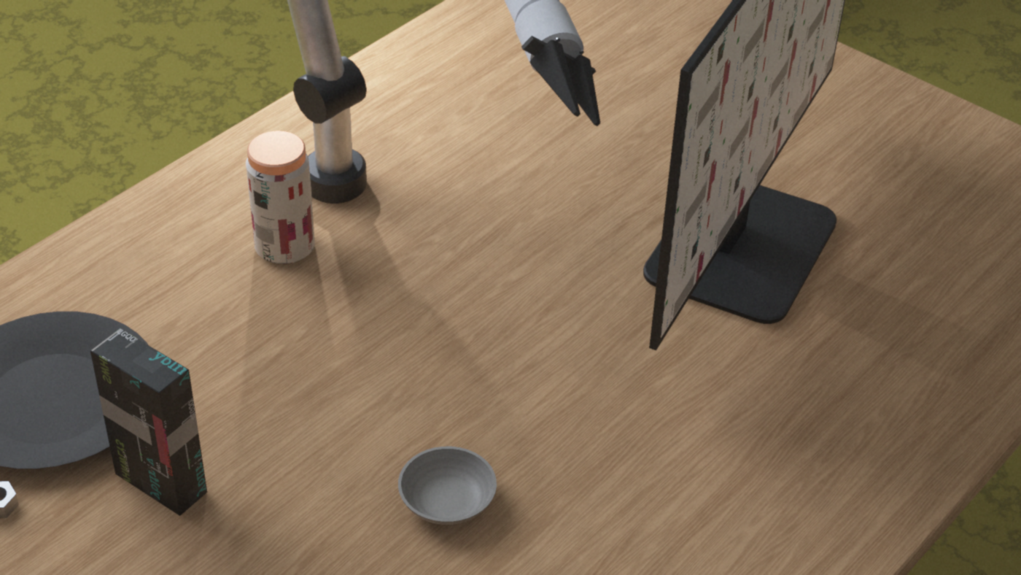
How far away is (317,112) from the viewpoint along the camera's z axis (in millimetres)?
1887

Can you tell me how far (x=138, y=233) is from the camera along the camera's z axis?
1.926 m

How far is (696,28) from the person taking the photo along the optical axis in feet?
7.427

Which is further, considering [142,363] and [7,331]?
[7,331]

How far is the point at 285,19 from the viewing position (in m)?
3.501

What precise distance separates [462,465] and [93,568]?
0.366 meters

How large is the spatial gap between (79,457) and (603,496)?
0.517m

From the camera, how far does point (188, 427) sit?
1.569 metres

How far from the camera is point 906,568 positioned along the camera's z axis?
5.295ft

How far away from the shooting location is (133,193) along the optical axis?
1.979 metres

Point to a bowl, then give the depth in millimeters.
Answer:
(447, 484), 1655 millimeters

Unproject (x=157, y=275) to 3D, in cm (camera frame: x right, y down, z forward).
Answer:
(-39.5, -1.3, 187.5)

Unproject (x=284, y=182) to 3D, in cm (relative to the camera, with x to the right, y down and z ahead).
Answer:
(-24.4, -11.4, 180.9)

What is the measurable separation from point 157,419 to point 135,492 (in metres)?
0.141

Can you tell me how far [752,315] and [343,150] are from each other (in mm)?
507

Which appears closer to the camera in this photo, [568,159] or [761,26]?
[761,26]

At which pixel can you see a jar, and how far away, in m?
[280,197], 1.821 m

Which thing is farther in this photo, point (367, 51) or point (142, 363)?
point (367, 51)

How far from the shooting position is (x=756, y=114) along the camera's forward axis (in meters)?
1.758
